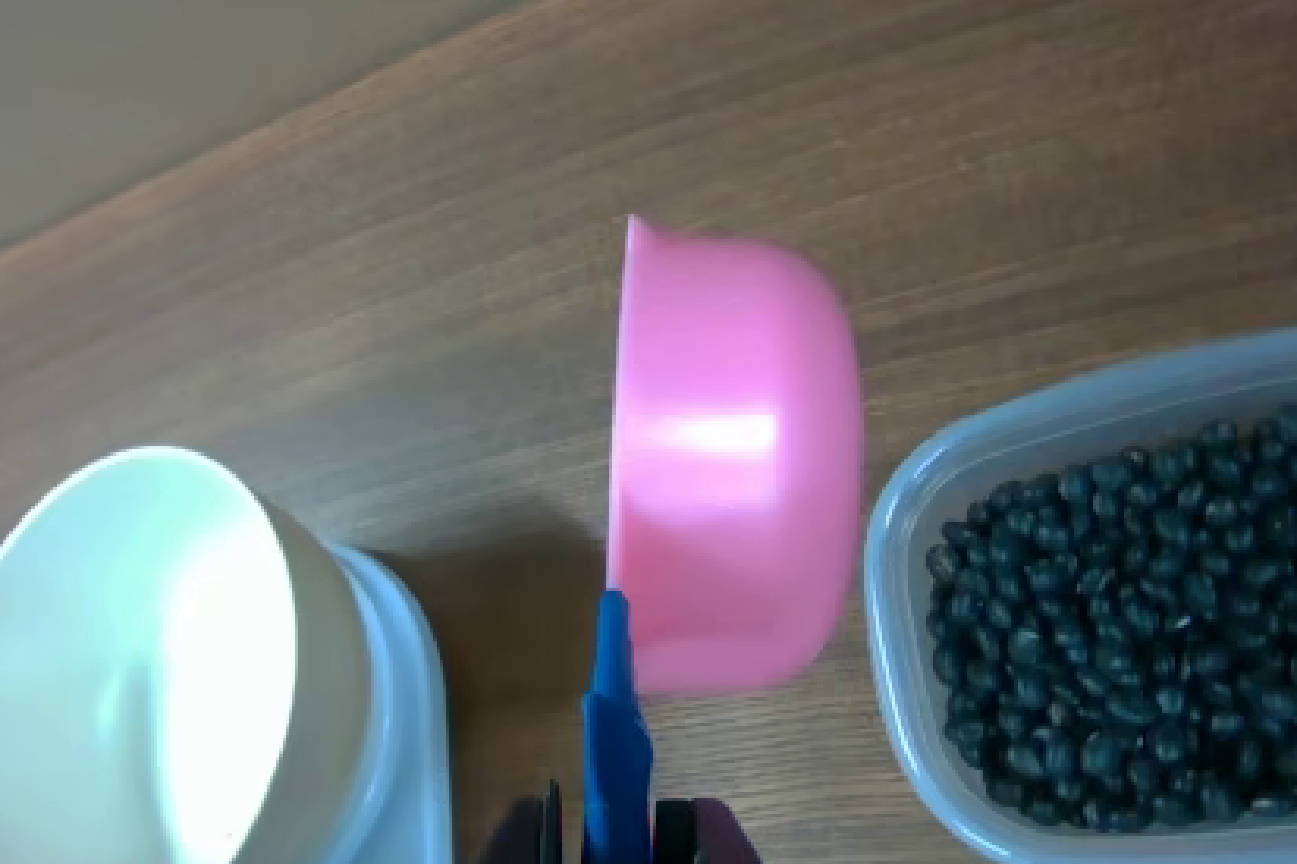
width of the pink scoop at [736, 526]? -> 0.032m.
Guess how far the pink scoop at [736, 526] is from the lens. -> 0.128m.
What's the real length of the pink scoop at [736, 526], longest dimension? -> 0.062m.
